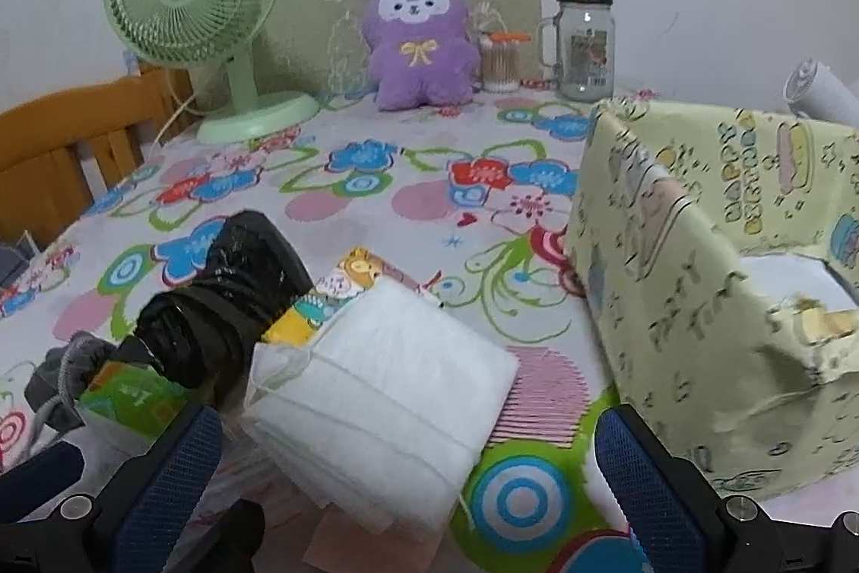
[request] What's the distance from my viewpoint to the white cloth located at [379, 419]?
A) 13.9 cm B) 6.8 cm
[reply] A) 13.9 cm
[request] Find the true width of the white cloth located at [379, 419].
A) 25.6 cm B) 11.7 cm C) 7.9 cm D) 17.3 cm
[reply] C) 7.9 cm
